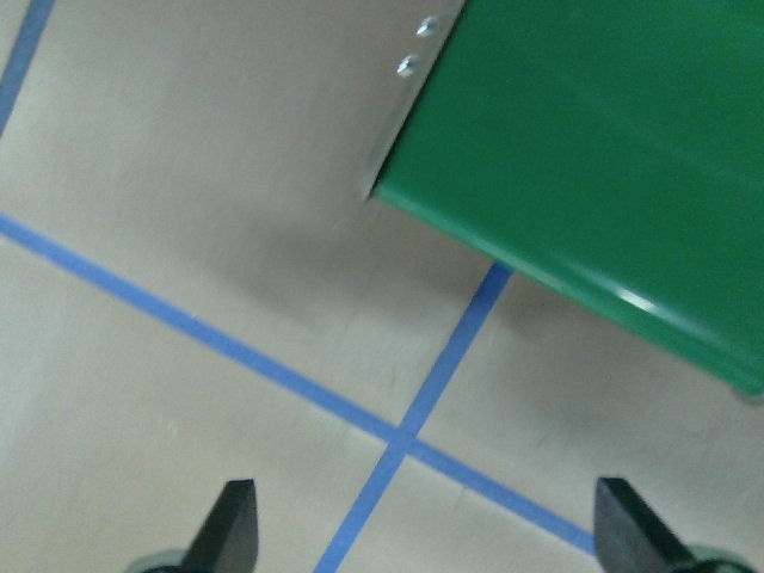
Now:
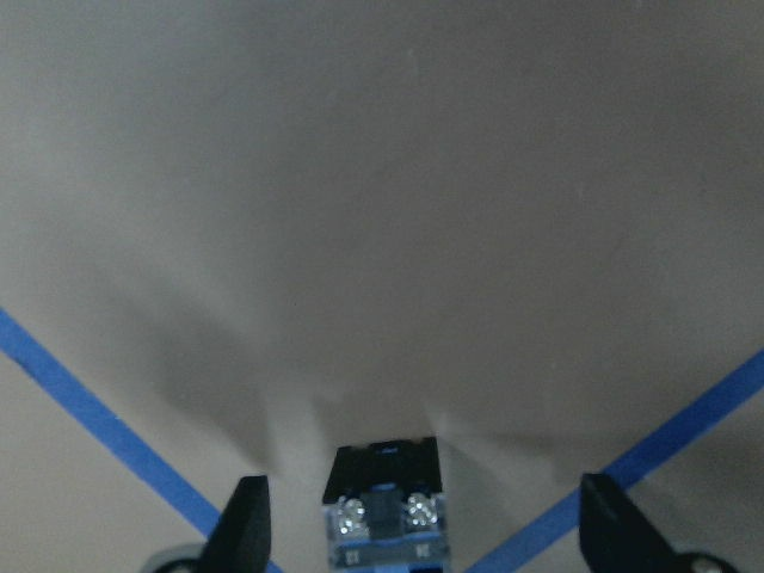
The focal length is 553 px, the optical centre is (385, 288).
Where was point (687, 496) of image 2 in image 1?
out of view
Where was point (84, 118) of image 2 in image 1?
out of view
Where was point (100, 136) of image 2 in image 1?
out of view
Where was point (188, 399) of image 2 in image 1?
out of view
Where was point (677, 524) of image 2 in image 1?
out of view
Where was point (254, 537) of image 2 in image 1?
on the gripper
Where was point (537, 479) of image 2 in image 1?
out of view
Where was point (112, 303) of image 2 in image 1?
out of view
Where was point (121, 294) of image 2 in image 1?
out of view
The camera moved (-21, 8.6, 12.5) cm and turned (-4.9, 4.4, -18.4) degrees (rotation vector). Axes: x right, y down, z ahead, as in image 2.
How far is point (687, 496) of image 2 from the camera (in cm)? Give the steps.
Match in image 1: out of view, so can't triangulate
Depth by eye: about 17.3 cm
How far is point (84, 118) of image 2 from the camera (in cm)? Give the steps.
Match in image 1: out of view, so can't triangulate
Depth by eye: about 15.9 cm
